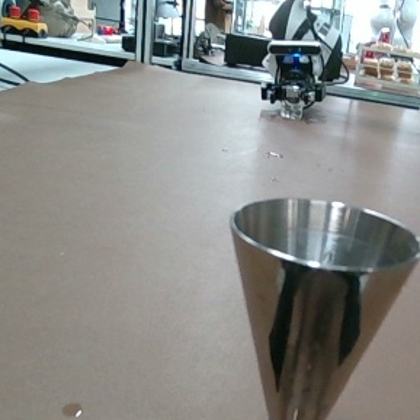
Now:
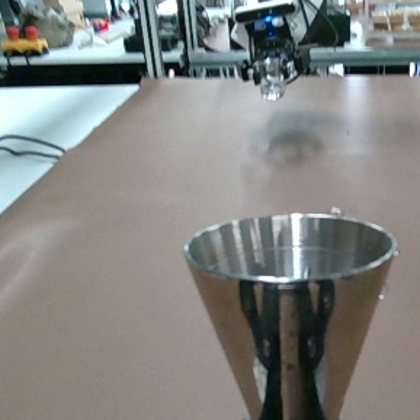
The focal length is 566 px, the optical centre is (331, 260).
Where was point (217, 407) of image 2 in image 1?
[93, 228]
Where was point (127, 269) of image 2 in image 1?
[50, 148]
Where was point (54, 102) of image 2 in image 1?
[36, 60]
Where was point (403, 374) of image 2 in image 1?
hidden
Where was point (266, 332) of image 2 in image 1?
moved
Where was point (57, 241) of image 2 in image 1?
out of view
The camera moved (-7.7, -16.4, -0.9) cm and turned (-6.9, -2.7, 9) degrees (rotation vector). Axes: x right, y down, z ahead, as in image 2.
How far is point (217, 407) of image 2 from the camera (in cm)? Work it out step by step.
In image 1: (93, 228)
Lens distortion: small
Corrected for the turn = (93, 228) rotated by (6.9, 2.7, -9) degrees = (114, 196)
Parallax in y = 196 - 407 = -211 px
Pixels from centre = 196 - 260 = -64 px
Depth = (focal length * move down - pixels from centre * move ahead) / parallax = (566 * (-16.4) - (-64) * (-0.9)) / (-211) = (-9282.4 - 57.6) / (-211) = -9340 / (-211) = 44.3 cm
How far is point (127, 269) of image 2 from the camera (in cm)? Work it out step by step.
In image 1: (50, 148)
Lens distortion: small
Corrected for the turn = (50, 148) rotated by (6.9, 2.7, -9) degrees = (56, 123)
Parallax in y = 123 - 269 = -146 px
Pixels from centre = 123 - 260 = -137 px
Depth = (focal length * move down - pixels from centre * move ahead) / parallax = (566 * (-16.4) - (-137) * (-0.9)) / (-146) = (-9282.4 - 123.3) / (-146) = -9405.7 / (-146) = 64.4 cm
